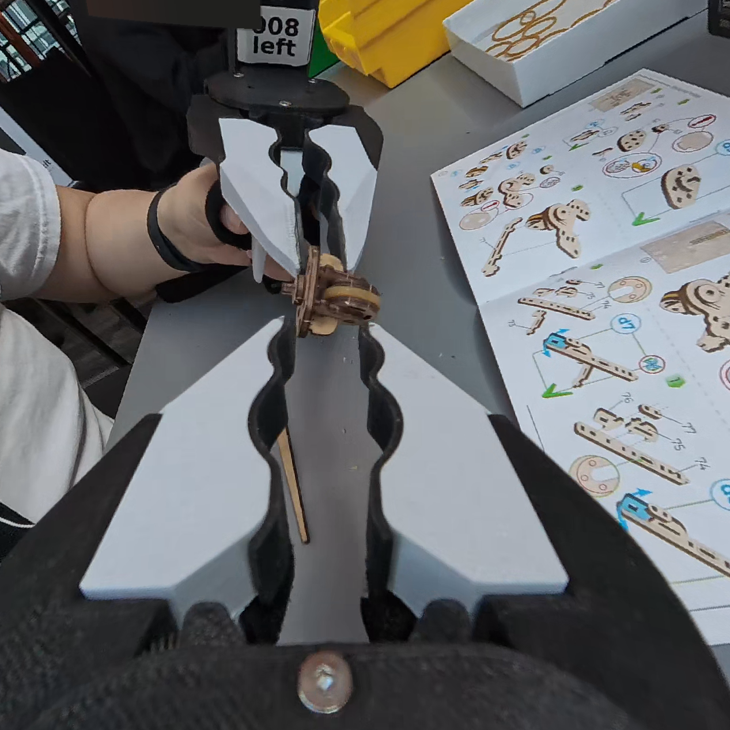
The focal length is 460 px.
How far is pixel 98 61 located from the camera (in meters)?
0.980

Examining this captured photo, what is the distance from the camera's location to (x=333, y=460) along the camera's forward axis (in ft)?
0.724

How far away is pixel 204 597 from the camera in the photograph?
64 millimetres

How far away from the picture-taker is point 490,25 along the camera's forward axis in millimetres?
460

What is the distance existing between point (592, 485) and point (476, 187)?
0.204 m

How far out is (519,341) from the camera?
20.6cm

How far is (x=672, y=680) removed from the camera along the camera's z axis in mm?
57

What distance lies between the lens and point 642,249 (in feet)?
0.702

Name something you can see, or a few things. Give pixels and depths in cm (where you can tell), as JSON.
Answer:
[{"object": "thin wooden strip", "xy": [292, 488]}, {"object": "white tray", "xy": [577, 3], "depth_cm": 41.1}]

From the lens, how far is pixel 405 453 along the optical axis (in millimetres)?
86

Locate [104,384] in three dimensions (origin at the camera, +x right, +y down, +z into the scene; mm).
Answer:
(-351, 23, 596)

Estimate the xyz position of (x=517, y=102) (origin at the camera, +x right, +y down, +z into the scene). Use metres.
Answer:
(0.112, -0.199, 0.355)

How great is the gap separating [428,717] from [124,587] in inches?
1.65

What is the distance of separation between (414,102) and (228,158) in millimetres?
330
